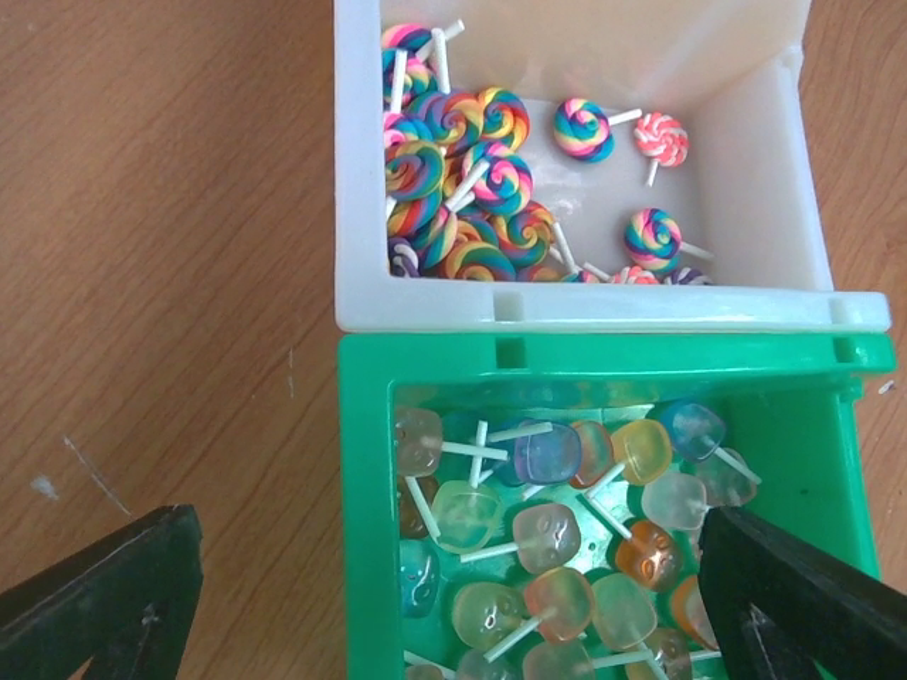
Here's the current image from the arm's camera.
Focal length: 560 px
If the white bin at (706, 63) were pushed directly away from the centre of the photo, which way would it move in the image, left or right?
right

If this photo were cut into a left photo and a right photo, which one, right or left, would the white bin at (706, 63) mostly fit into?
right

